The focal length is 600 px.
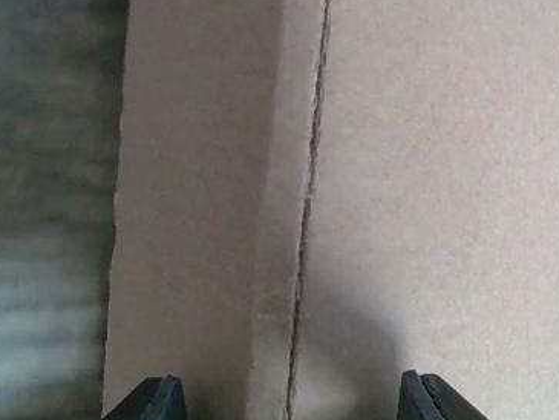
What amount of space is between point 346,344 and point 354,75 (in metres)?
0.04

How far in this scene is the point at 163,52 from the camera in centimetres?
11.4

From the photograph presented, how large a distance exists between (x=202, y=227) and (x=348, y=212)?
24mm

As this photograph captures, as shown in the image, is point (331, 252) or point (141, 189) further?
point (141, 189)

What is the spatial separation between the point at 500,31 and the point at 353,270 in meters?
0.05

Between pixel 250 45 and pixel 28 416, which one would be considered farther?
pixel 28 416

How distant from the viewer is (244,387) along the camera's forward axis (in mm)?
86

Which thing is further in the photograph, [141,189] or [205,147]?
[141,189]

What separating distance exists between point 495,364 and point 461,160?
0.04 m

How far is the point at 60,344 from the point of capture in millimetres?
136

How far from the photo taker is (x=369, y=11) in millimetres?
91

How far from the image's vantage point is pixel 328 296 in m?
0.09

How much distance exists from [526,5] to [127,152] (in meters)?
0.09

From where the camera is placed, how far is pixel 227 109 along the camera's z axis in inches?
3.71

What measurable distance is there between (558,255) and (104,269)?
0.10m

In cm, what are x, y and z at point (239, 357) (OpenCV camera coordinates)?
(-0.6, 2.1, 8.7)

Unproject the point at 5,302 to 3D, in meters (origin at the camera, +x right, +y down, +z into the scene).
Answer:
(-0.058, 0.020, 0.128)

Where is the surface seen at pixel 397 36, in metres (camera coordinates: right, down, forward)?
(0.019, -0.028, 0.095)

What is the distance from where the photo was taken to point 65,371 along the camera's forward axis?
0.14 metres

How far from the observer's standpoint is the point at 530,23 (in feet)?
0.37

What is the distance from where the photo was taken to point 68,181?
0.13 meters
